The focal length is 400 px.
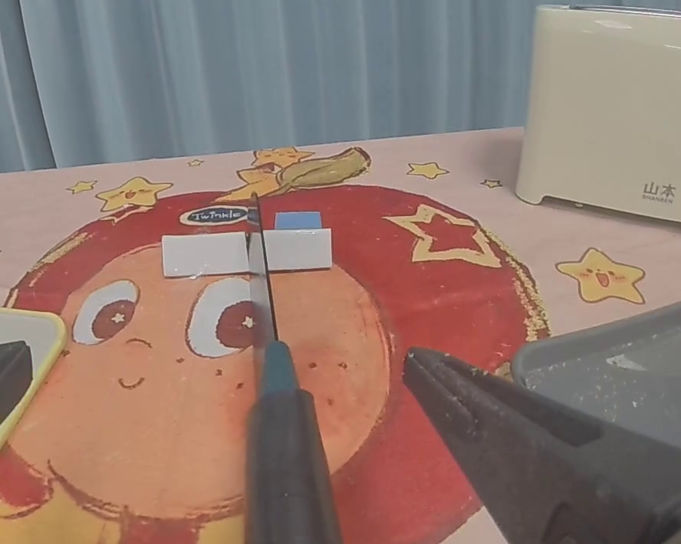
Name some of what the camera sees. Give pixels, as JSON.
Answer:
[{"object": "dark grey tray", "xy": [666, 380]}]

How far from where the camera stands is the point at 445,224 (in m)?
0.320

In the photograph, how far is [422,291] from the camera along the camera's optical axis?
258 mm

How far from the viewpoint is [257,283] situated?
9.80 inches

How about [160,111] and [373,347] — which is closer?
[373,347]

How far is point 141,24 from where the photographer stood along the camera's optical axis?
72.7 cm

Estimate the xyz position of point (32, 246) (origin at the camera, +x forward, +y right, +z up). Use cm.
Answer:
(28.4, -26.5, 0.8)

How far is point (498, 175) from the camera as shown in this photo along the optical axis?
38.8 cm

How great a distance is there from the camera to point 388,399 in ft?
0.645

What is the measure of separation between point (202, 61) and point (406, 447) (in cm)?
88.8

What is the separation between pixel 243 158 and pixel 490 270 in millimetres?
303

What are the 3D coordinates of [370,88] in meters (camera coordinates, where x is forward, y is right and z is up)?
(0.902, 0.089, 0.429)

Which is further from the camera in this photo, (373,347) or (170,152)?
(170,152)

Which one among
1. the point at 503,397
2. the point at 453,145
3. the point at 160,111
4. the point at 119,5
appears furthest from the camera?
the point at 160,111

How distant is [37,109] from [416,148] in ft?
3.070

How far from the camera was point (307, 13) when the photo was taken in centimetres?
77.2

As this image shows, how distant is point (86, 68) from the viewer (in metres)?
0.736

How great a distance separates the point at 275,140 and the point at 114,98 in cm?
41.9
